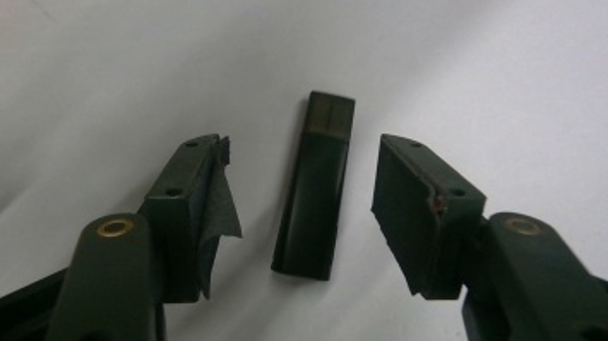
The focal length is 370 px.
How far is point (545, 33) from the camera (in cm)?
13.9
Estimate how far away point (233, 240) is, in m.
0.12
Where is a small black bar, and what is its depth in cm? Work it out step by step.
Position in the image: (315, 189)
Opposite edges: (299, 275), (335, 97)
Apparent span = sqrt((335 - 299)**2 + (275 - 97)**2) = 182 px
True span ~ 5.8 cm
Depth = focal length * true span / apparent span = 370 * 5.8 / 182 = 11.8 cm
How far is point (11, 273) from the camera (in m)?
0.12
